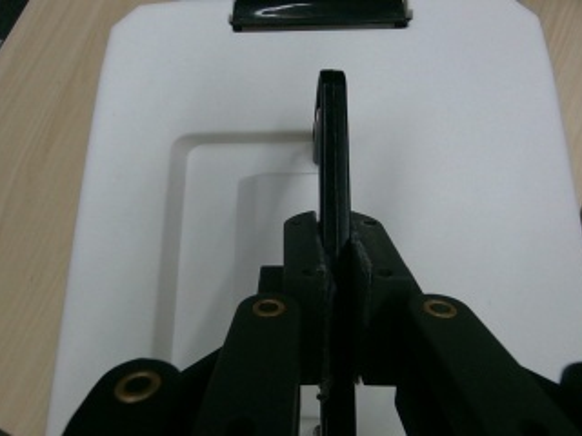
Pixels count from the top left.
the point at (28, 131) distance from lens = 41.0 cm
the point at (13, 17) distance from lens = 135.5 cm
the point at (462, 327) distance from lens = 6.6 cm
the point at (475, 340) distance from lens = 6.3 cm
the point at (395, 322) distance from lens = 7.9 cm
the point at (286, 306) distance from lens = 7.3 cm
